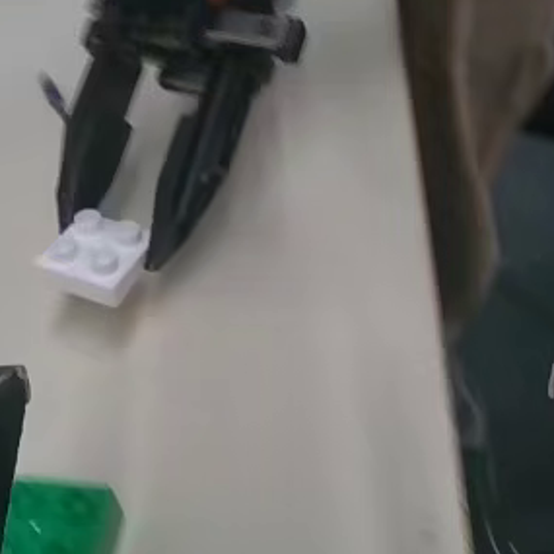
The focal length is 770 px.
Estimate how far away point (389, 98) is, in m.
0.337
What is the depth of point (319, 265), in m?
0.276
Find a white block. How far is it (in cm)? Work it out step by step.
Position in the image: (94, 259)
Edge pixels: (70, 292), (123, 222)
Span in the image = sqrt((123 - 70)^2 + (292 - 222)^2) = 88 px
True span ≈ 3.0 cm
Depth = focal length * true span / span in the image = 770 * 3.0 / 88 = 26.2 cm
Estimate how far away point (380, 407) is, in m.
0.234
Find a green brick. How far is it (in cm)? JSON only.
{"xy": [63, 525], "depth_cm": 19.7}
